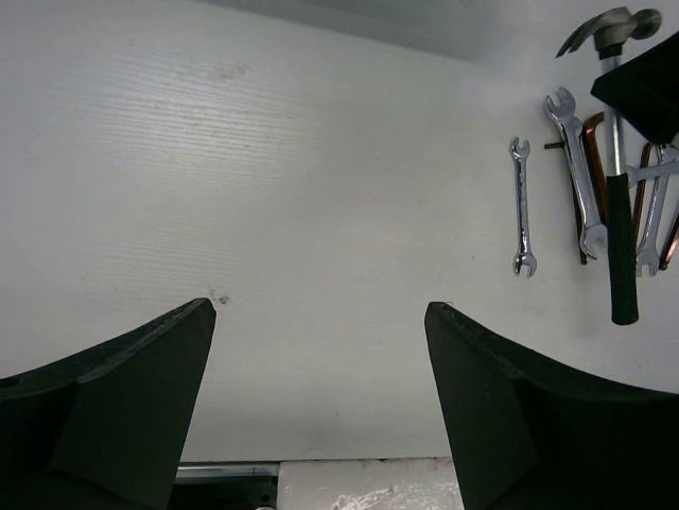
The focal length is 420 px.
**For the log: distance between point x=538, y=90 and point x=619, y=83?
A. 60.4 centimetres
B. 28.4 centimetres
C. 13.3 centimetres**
C.

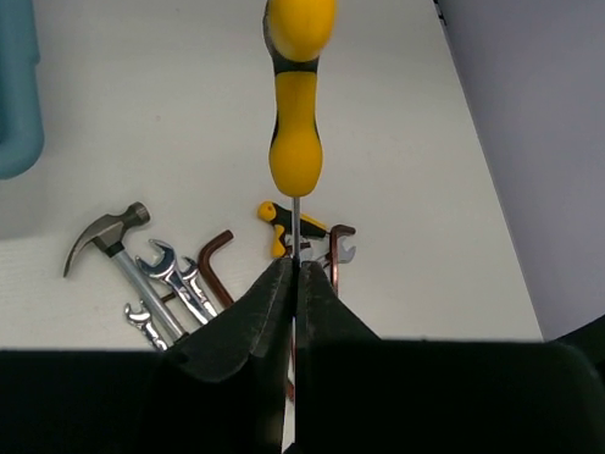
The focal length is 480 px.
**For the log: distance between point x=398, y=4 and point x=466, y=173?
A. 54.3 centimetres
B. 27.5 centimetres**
B.

